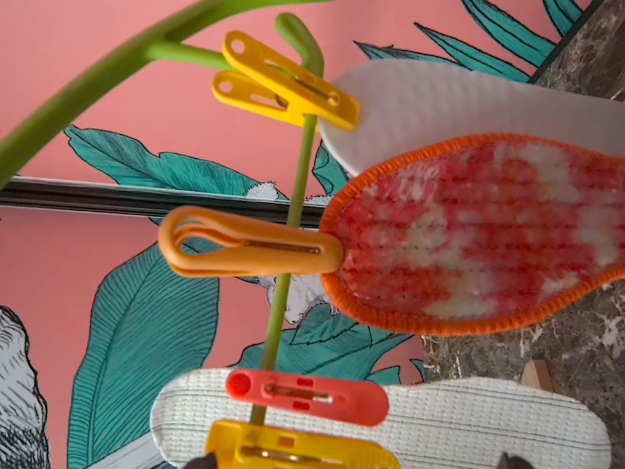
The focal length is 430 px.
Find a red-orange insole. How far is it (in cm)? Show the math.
Position in the image: (489, 226)
Opposite edges: (510, 134), (531, 323)
Apparent size = sqrt((531 - 510)^2 + (323 - 134)^2) = 190 px
Physical size ≈ 7.2 cm
Distance = focal length * physical size / apparent size = 430 * 7.2 / 190 = 16.3 cm
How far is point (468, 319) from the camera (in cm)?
15.6
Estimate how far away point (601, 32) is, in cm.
34.6
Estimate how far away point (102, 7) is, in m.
0.413
